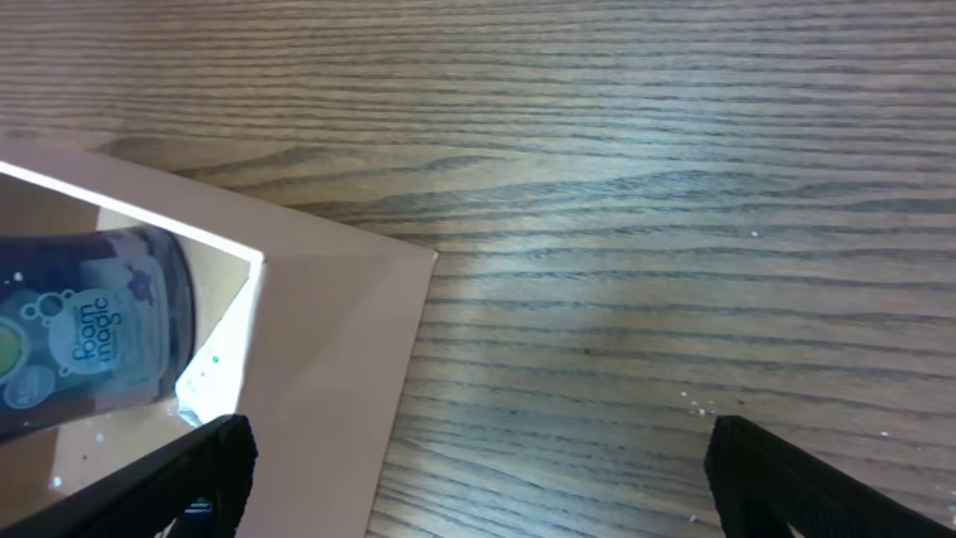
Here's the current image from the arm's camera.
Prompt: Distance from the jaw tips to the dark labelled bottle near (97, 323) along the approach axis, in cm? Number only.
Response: 9.2

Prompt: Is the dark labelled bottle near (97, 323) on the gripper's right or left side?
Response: left

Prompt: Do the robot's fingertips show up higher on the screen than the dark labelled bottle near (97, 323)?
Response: no

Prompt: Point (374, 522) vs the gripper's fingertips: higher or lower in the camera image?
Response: lower

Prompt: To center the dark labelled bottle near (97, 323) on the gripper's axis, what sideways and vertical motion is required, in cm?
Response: left by 15.0; down by 2.9

